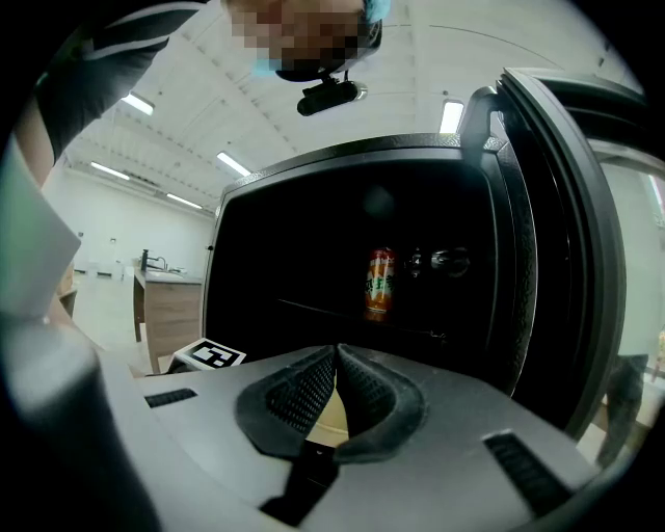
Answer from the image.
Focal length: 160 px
Q: What's the z-distance of the orange can located at (379, 284) from the camera?
A: 11.3 inches
Q: What's the z-distance of pixel (325, 140) from the camera?
A: 87.0 inches
Q: Going by depth from the camera, is pixel (247, 126) the nearer one relative to pixel (372, 383)? (Y/N)
A: N
Q: Now determine: pixel (447, 163) or pixel (310, 368), which is farther from the camera?
A: pixel (447, 163)
Q: What's the camera depth reading for pixel (403, 121)?
A: 64.8 inches
Q: From this vantage point, how far off is pixel (374, 286)?
A: 11.4 inches
